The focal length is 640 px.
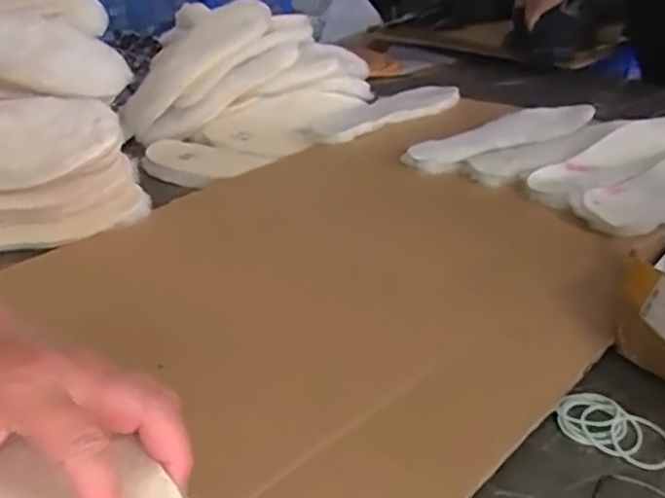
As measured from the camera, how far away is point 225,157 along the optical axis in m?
0.887

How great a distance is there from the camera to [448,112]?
3.228 ft

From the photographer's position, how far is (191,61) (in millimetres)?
945

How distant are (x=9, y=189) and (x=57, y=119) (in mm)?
91

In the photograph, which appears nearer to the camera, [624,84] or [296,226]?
[296,226]

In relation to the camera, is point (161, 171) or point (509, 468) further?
point (161, 171)

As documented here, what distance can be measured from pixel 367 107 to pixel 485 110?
18.6cm

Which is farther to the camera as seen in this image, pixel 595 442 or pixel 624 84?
pixel 624 84

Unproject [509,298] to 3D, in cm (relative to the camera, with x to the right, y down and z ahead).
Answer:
(15.7, 4.3, 57.0)

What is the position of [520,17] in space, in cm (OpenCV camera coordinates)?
(36.6, -45.1, 125.5)

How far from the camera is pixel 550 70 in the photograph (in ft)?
3.944

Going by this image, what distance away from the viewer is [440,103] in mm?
976

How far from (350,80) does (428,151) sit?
0.305 m

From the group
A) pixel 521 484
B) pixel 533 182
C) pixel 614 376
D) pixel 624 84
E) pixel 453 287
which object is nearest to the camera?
pixel 521 484

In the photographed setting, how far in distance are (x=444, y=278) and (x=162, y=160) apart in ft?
1.457

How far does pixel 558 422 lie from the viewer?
44.7 centimetres

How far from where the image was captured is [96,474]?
260 mm

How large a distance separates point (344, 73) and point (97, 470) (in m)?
0.885

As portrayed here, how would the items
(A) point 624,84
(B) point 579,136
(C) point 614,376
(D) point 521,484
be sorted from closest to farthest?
(D) point 521,484, (C) point 614,376, (B) point 579,136, (A) point 624,84

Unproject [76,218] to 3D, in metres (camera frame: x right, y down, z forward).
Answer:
(-0.284, -0.034, 0.716)

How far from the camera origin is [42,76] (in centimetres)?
71.4

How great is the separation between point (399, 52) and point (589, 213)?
96.7 centimetres

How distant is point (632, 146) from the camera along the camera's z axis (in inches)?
30.21
